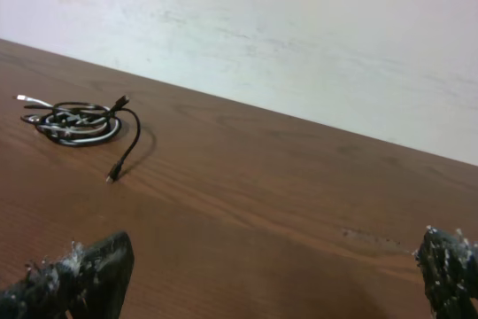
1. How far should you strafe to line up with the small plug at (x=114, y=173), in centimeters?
The off-center distance of the small plug at (x=114, y=173) from the gripper centerline is 20.0 cm left.
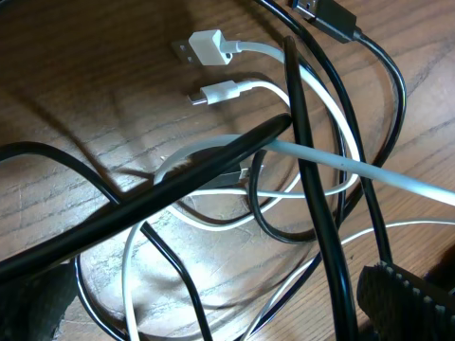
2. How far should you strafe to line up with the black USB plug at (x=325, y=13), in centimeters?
The off-center distance of the black USB plug at (x=325, y=13) from the gripper centerline is 5.3 cm right.
